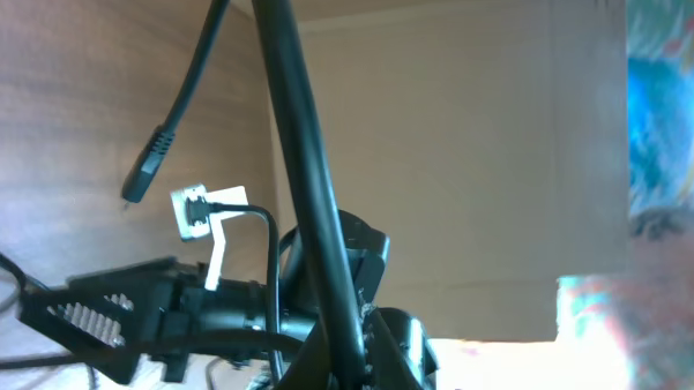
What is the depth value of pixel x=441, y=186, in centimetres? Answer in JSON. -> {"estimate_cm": 84.5}
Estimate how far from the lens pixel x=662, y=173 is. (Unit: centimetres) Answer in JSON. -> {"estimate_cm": 205.1}
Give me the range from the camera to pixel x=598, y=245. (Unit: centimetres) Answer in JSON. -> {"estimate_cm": 79.3}
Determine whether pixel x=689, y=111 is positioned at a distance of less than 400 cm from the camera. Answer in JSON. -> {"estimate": true}
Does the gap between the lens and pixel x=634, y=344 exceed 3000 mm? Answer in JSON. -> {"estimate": false}
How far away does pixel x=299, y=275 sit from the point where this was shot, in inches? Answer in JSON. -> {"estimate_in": 10.4}
